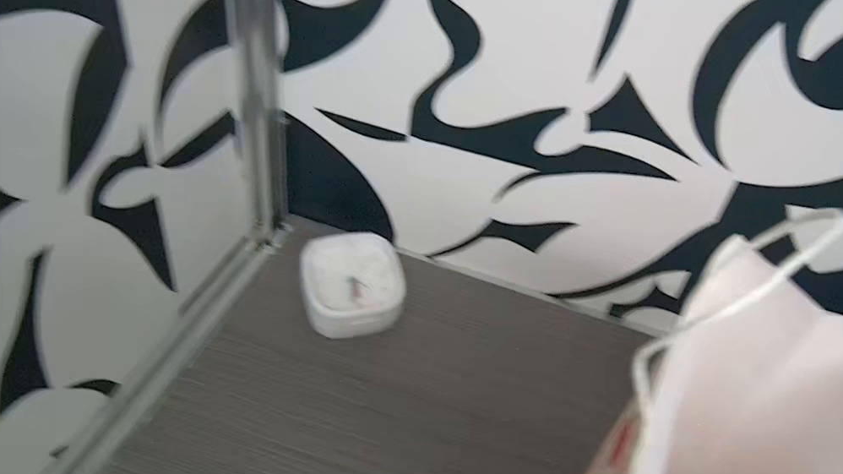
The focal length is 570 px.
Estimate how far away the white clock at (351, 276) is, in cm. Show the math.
Real size ~ 9.8 cm
Opposite edges: (347, 233), (358, 334)
Size in the image = sqrt((358 - 347)**2 + (334 - 233)**2) = 102 px
Depth = focal length * real size / size in the image = 570 * 9.8 / 102 = 54.8 cm
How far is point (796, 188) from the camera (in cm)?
54.5
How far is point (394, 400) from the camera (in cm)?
50.2
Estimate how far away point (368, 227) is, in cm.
67.2
